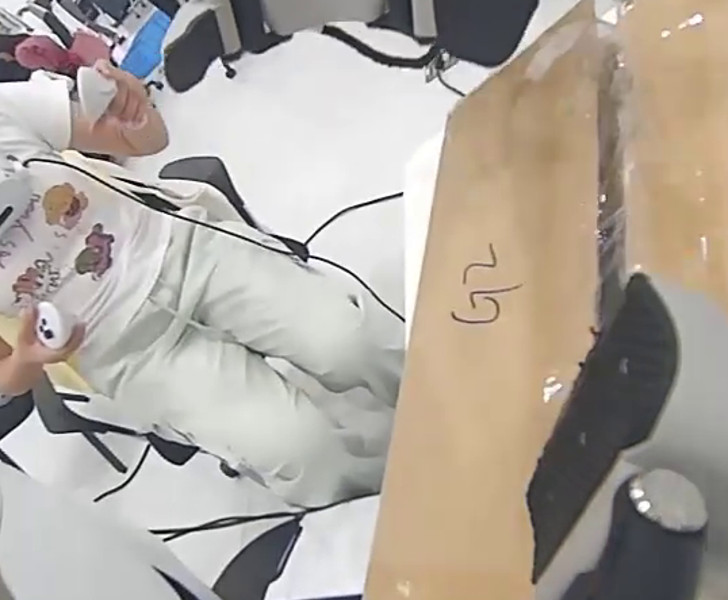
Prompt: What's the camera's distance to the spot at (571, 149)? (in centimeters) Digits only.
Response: 32.0

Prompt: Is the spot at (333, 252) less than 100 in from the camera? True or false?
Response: True

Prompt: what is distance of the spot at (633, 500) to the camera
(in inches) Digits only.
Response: 3.0

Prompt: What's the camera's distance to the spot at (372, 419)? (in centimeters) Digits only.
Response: 103.1

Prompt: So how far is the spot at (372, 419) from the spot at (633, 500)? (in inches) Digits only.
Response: 38.2

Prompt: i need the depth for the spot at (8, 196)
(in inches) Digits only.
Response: 33.7

